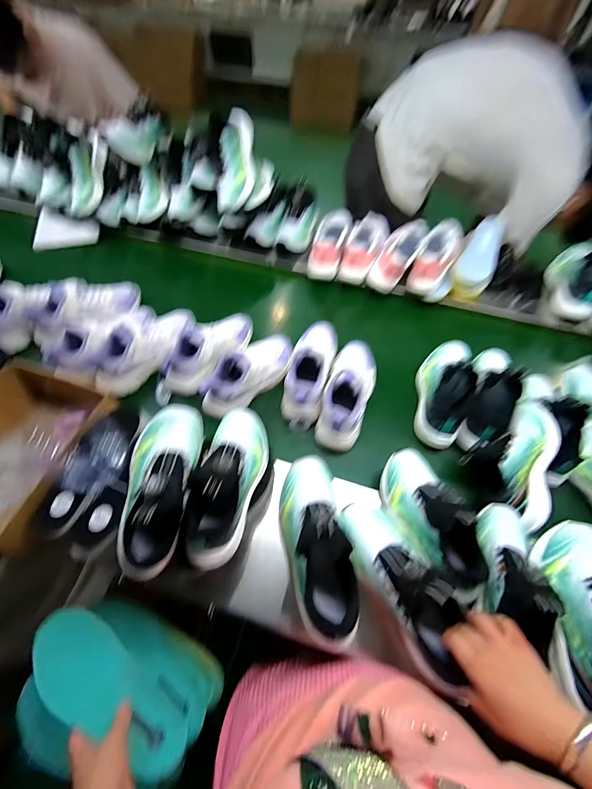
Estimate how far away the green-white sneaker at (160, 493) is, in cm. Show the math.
Edge pixels: (180, 404), (133, 580)
Physical size across the line of sight ≈ 25.4 cm
Size in pixels = √((180 − 133)² + (580 − 404)²) = 182 px
Focal length ≈ 320 px
Distance = focal length × physical size / size in pixels = 320 × 25.4 / 182 = 44.7 cm
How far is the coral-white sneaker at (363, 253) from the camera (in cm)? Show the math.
Edge pixels: (377, 214), (343, 283)
Physical size across the line of sight ≈ 21.5 cm
Size in pixels = √((377 − 343)² + (283 − 214)²) = 77 px
Distance = focal length × physical size / size in pixels = 320 × 21.5 / 77 = 89.4 cm
